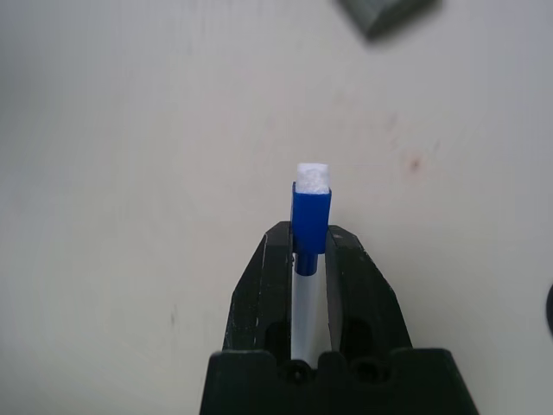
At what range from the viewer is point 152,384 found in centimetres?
18.4

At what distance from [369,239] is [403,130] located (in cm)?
6.8

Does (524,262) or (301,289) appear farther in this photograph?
(524,262)

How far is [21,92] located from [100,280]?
0.389ft

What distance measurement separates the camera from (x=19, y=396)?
0.180 meters

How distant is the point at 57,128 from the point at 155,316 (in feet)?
0.398

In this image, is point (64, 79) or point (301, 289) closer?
point (301, 289)

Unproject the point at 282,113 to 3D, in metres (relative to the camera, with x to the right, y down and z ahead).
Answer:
(0.007, -0.053, 0.202)

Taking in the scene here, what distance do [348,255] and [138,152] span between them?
144 millimetres

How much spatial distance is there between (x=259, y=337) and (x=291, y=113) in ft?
0.498

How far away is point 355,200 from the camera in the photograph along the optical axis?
0.650 ft

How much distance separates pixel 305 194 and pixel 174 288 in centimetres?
11.0

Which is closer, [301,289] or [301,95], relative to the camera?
[301,289]

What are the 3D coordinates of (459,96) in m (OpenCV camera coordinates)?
(0.114, -0.065, 0.206)

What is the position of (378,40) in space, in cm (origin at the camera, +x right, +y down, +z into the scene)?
(6.5, -10.0, 20.8)

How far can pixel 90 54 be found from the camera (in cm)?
20.1

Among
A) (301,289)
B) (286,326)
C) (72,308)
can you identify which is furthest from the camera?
(72,308)

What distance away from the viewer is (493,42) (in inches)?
8.28

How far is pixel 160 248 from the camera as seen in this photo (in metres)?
0.192

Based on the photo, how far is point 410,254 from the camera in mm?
196

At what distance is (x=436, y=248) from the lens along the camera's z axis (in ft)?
0.646

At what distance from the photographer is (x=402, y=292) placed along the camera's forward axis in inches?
7.62

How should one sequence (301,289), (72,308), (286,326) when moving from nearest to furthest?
(286,326) → (301,289) → (72,308)
